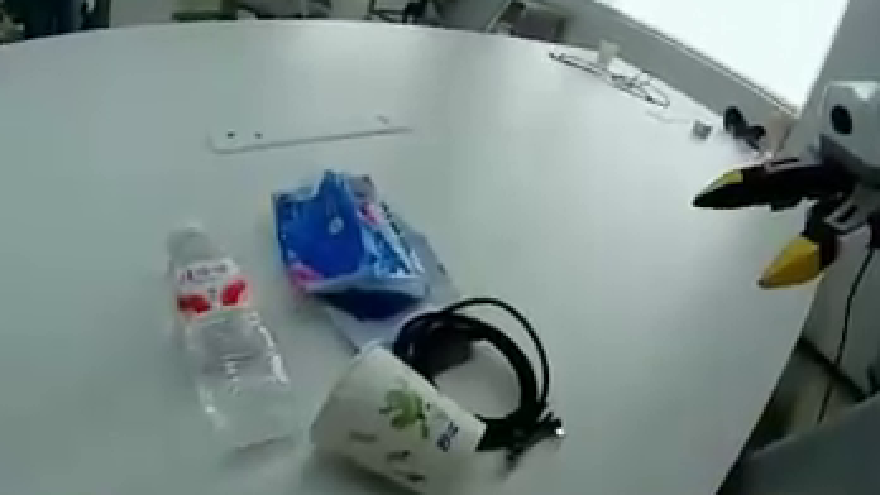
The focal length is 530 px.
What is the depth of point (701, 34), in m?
2.131
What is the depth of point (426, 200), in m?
0.577
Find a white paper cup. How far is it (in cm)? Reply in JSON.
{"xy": [385, 417], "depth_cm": 27.2}
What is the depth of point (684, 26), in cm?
218.7
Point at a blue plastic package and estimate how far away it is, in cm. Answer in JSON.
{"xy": [352, 258], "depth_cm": 40.3}
